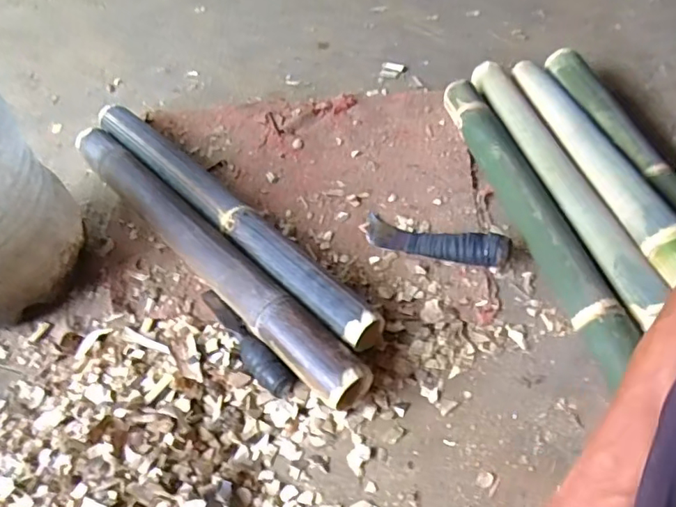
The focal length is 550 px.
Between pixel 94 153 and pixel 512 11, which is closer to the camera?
pixel 94 153

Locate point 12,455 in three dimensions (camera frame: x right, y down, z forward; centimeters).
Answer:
(-35.6, 22.1, 59.8)

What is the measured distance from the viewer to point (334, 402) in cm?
58.2

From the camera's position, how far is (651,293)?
61.2 centimetres

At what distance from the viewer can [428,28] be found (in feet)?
3.607

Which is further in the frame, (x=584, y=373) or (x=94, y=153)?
(x=94, y=153)

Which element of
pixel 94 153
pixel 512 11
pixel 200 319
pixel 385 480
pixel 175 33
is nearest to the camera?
pixel 385 480

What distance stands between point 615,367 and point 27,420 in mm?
677

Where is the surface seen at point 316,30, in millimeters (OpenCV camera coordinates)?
(-46, -479, 1170)

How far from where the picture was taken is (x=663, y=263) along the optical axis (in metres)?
0.621

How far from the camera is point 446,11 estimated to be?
3.672ft

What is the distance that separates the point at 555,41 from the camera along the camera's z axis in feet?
3.436

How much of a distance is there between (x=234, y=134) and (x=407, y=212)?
35.0 cm

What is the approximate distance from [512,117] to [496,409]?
43.9 cm

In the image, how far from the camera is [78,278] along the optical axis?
77.5 cm

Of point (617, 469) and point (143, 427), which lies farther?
point (143, 427)

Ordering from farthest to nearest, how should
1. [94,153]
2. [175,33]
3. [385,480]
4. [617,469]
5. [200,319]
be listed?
[175,33] → [94,153] → [200,319] → [385,480] → [617,469]

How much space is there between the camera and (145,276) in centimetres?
76.6

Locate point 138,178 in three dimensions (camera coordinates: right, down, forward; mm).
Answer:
(-304, -114, 832)

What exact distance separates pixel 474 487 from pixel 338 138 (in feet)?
1.870

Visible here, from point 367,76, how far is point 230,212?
0.447 m

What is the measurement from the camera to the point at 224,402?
630 mm

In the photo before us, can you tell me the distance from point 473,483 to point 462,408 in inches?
3.19
